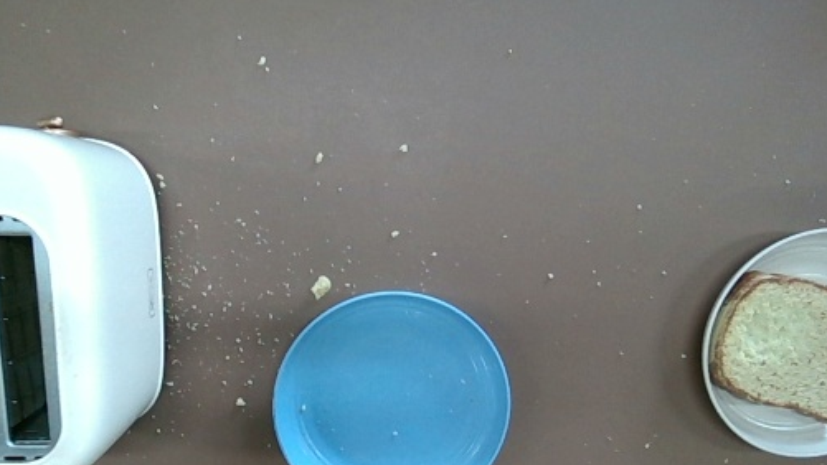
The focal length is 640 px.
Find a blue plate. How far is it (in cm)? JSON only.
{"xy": [393, 403], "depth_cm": 55.0}
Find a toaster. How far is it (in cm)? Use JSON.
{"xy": [48, 210], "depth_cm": 36.0}
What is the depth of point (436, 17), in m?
0.497
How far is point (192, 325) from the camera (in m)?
0.539
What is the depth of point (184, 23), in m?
0.493
